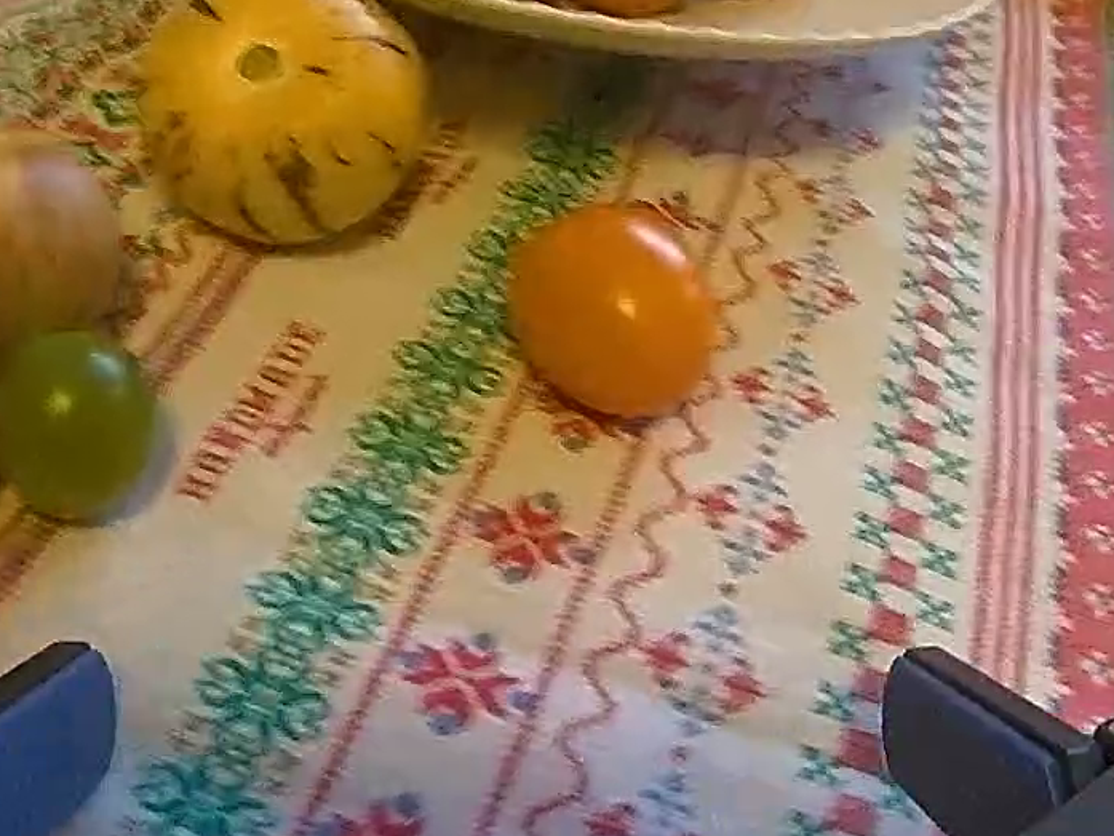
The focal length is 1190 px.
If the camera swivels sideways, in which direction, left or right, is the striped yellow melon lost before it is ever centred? Right
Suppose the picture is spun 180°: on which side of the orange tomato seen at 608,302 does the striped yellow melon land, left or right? Right
